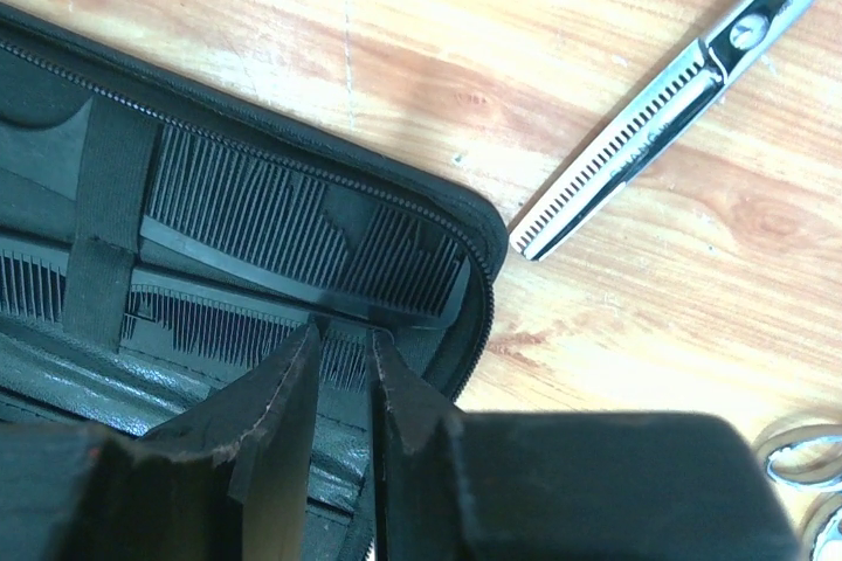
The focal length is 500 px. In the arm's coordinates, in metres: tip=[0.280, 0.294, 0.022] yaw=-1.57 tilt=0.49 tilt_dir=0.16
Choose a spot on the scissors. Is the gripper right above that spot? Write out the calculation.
Scissors: pixel (711, 63)
Spot straight below the gripper: (342, 334)
Offset right in the image ≈ 0.088 m
Offset up in the image ≈ 0.074 m
Image right, in the arm's axes = (cos(yaw), sin(yaw)) = (cos(-1.57), sin(-1.57)) = (0.001, -1.000)
Image up, in the arm's axes = (-sin(yaw), cos(yaw)) = (1.000, 0.001)
Move = offset right × image right + offset up × image up = 0.088 × (0.001, -1.000) + 0.074 × (1.000, 0.001) = (0.074, -0.088) m
New position = tip + move = (0.280, 0.294) + (0.074, -0.088) = (0.354, 0.206) m
Distance to move = √(0.074² + (-0.088)²) = 0.115 m
Lined up (within 0.02 m)? 0.115 ≥ 0.02, so no
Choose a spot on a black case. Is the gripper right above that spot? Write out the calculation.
Black case: pixel (123, 222)
Spot straight below the gripper: (342, 334)
Offset right in the image ≈ -0.062 m
Offset up in the image ≈ 0.034 m
Image right, in the arm's axes = (cos(yaw), sin(yaw)) = (cos(-1.57), sin(-1.57)) = (0.001, -1.000)
Image up, in the arm's axes = (-sin(yaw), cos(yaw)) = (1.000, 0.001)
Move = offset right × image right + offset up × image up = -0.062 × (0.001, -1.000) + 0.034 × (1.000, 0.001) = (0.034, 0.062) m
New position = tip + move = (0.280, 0.294) + (0.034, 0.062) = (0.314, 0.356) m
Distance to move = √(0.034² + 0.062²) = 0.071 m
Lined up (within 0.02 m)? 0.071 ≥ 0.02, so no
